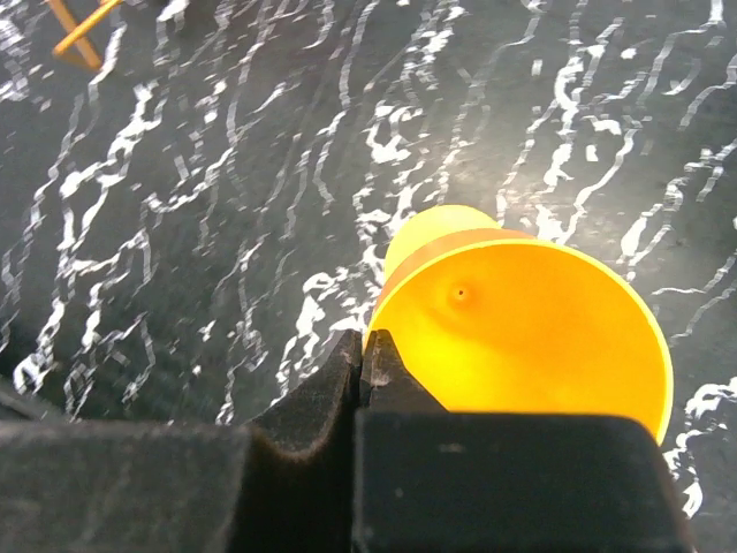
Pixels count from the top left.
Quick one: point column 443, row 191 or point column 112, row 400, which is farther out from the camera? Point column 112, row 400.
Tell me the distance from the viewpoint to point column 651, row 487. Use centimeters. ~3cm.
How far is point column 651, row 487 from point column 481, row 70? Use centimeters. ~35cm.
